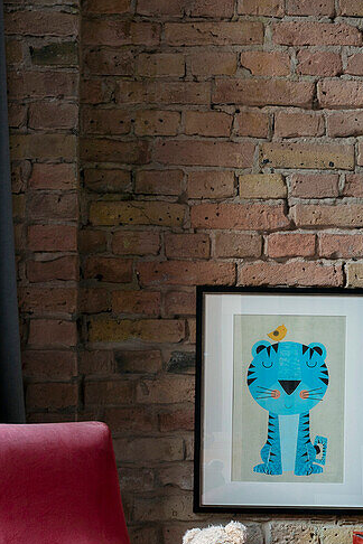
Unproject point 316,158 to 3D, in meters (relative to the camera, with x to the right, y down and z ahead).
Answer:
(0.38, -0.32, 2.96)

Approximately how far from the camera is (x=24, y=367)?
2.78 meters

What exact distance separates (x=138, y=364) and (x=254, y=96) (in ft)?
2.70

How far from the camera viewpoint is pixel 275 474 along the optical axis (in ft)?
9.35

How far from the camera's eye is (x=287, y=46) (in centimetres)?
299

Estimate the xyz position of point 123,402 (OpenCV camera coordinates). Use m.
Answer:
(-0.16, 0.37, 2.89)

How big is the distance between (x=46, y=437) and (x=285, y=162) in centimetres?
110

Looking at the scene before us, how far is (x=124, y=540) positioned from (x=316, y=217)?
1088 millimetres

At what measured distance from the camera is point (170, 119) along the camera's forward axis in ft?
9.77

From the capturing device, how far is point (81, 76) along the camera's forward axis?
2.97 metres

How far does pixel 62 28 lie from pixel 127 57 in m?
0.22

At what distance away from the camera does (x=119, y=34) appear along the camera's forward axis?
300 centimetres

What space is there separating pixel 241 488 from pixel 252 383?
0.30 m

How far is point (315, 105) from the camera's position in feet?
9.75

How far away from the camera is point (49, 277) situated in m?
2.82

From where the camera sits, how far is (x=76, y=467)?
2.33 metres

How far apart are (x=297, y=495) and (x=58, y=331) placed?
802 mm

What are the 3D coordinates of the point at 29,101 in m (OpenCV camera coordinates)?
(-0.41, -0.45, 2.87)
